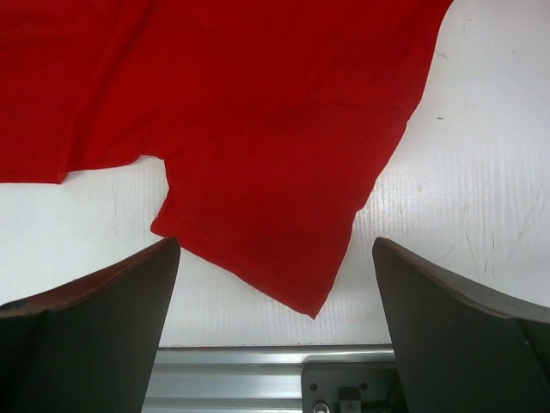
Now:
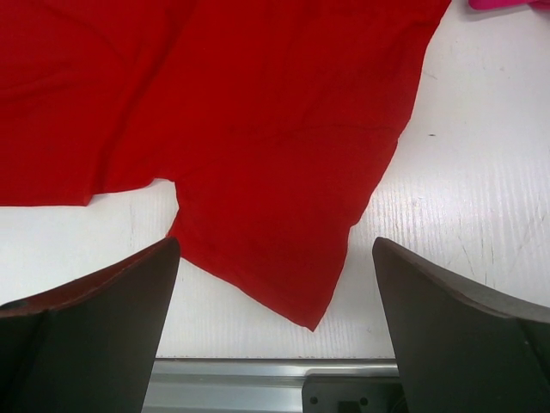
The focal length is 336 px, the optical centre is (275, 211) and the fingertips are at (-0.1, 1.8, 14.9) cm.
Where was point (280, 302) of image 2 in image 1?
[280, 289]
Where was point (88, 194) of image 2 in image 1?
[62, 171]
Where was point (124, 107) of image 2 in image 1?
[104, 72]
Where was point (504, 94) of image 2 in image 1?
[514, 78]
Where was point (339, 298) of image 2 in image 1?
[340, 284]
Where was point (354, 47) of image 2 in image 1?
[365, 19]
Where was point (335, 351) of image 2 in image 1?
[335, 337]
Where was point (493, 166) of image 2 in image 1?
[499, 152]
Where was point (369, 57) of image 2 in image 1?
[380, 31]
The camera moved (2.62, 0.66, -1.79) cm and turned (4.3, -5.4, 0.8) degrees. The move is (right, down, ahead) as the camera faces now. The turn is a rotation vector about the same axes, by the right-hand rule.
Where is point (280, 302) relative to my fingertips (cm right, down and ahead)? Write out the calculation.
In image 1: (280, 289)
Lens distortion: small
With the camera's turn undone = (280, 289) rotated by (-4.3, 5.4, -0.8) degrees = (314, 316)
Parallax in x = 314 - 280 = 34 px
Pixels from centre = 314 - 275 = 39 px
Depth = (focal length * move right - pixels from centre * move ahead) / parallax = (336 * 2.62 - 39 * (-1.79)) / 34 = (880.32 - (-69.81)) / 34 = 950.13 / 34 = 27.9 cm
Right of the camera = (x - centre x) * depth / focal length = (280 - 275) * 27.9 / 336 = 0.4 cm
Down from the camera = (y - centre y) * depth / focal length = (302 - 211) * 27.9 / 336 = 7.6 cm
From the fingertips = (right, down, depth) - fingertips = (0.4, 7.6, 27.9) - (-0.1, 1.8, 14.9) = (0.5, 5.8, 13.0) cm
Between the fingers? no
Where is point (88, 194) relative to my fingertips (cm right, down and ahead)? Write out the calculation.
In image 1: (62, 171)
Lens distortion: small
With the camera's turn undone = (62, 171) rotated by (-4.3, 5.4, -0.8) degrees = (105, 200)
Parallax in x = 105 - 88 = 17 px
Pixels from centre = 105 - 275 = -170 px
Depth = (focal length * move right - pixels from centre * move ahead) / parallax = (336 * 2.62 - (-170) * (-1.79)) / 17 = (880.32 - 304.3) / 17 = 576.02 / 17 = 33.9 cm
Right of the camera: about -19.1 cm
Down from the camera: about -1.7 cm
From the fingertips = (right, down, depth) - fingertips = (-19.1, -1.7, 33.9) - (-0.1, 1.8, 14.9) = (-19.0, -3.5, 19.0) cm
Between the fingers? no
